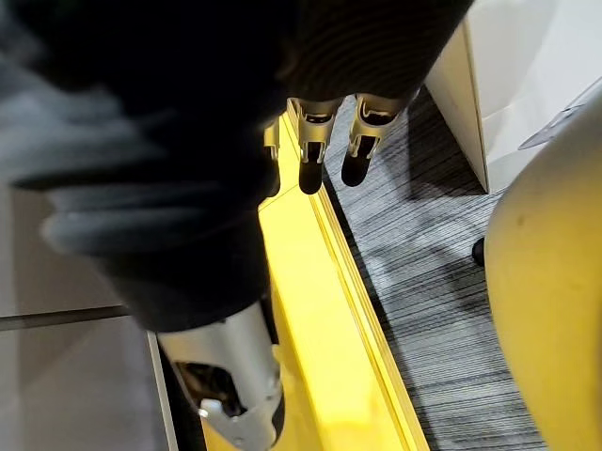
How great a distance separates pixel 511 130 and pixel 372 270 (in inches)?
15.80

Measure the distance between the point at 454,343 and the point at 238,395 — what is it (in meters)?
0.575

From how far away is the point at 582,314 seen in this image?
10.5 centimetres

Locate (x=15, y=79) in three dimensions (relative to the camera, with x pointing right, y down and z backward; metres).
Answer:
(-0.040, -0.023, -0.040)

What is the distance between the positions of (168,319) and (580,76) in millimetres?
285

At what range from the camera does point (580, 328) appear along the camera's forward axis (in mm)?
106

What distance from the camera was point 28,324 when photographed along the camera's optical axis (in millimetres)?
680

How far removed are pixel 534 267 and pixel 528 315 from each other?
2.4cm

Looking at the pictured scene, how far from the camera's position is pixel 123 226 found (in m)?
0.052

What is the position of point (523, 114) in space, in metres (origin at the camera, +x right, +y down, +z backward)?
(0.186, -0.099, -0.225)

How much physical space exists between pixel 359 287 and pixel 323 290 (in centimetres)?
6.2

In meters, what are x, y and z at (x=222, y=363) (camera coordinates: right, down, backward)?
(-0.018, 0.032, -0.071)

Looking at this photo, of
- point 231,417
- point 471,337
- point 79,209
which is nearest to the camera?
point 79,209

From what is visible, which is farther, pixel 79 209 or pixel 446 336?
pixel 446 336

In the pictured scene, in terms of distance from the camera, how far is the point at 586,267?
0.340ft

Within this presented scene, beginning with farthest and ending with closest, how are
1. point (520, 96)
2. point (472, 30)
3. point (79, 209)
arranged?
point (520, 96), point (472, 30), point (79, 209)

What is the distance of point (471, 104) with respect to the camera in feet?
0.737

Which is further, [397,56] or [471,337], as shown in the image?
[471,337]

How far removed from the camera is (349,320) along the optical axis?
0.434 meters

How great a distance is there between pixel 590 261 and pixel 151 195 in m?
0.146

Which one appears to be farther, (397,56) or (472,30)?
(472,30)

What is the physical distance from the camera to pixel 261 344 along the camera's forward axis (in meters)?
0.075

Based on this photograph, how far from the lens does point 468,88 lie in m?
0.203
